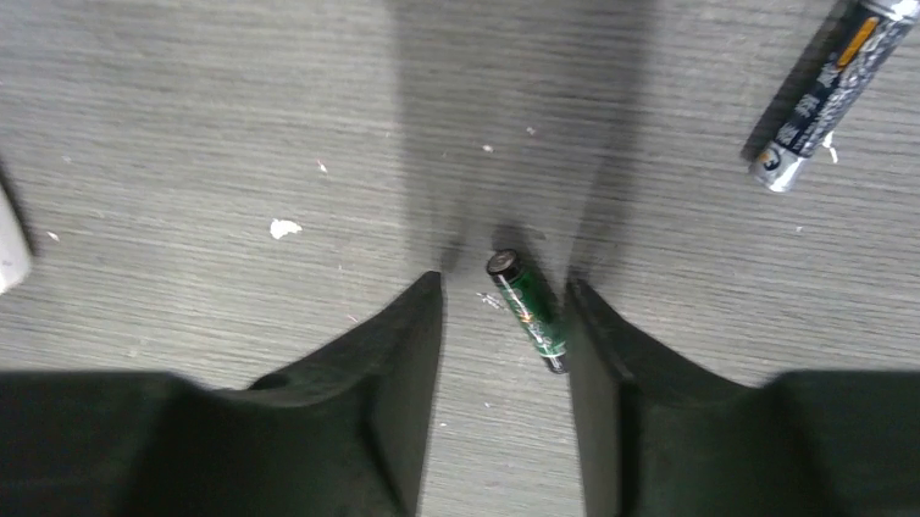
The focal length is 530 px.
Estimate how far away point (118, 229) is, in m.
0.16
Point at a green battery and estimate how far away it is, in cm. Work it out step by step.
Position in the image: (522, 288)
Opposite edges: (518, 320), (552, 298)
Span in the image = sqrt((552 - 518)**2 + (320 - 298)**2) = 40 px
Real span ~ 1.1 cm
Depth = focal length * real span / span in the image = 530 * 1.1 / 40 = 14.6 cm
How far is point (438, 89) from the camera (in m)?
0.12
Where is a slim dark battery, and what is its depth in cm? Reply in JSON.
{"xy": [885, 11], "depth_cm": 9.4}
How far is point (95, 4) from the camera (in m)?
0.12
